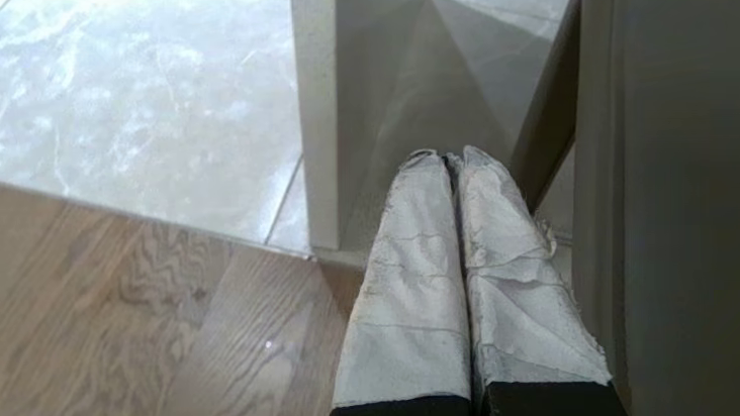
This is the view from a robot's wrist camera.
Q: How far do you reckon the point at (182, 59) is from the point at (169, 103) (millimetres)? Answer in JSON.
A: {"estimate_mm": 104}
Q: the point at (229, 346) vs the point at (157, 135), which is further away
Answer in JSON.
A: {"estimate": "point at (157, 135)"}
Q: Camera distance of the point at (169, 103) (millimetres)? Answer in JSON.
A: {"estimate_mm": 1068}
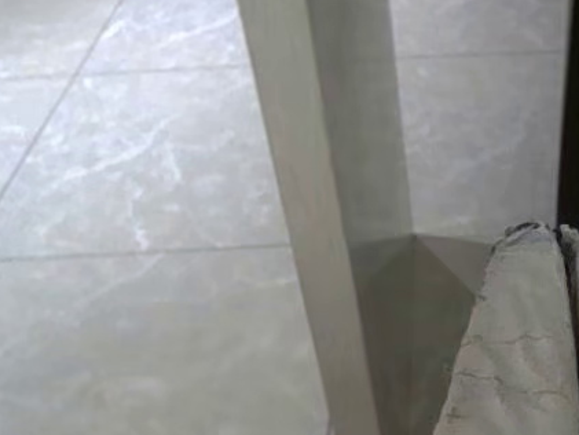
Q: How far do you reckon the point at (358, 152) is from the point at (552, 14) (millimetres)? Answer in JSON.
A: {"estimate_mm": 1369}
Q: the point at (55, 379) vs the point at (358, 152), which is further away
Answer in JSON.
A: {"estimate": "point at (55, 379)"}
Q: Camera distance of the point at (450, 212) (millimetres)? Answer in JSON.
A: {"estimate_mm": 1464}
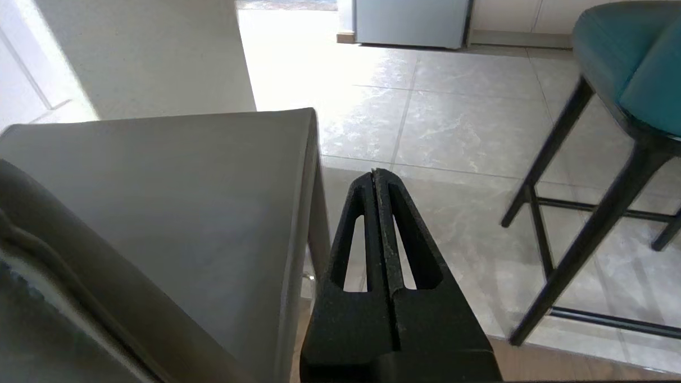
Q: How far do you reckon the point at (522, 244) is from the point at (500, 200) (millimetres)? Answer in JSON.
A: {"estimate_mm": 189}
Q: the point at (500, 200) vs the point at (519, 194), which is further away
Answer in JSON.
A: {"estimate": "point at (500, 200)"}
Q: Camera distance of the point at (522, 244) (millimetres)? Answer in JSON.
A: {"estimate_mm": 1041}
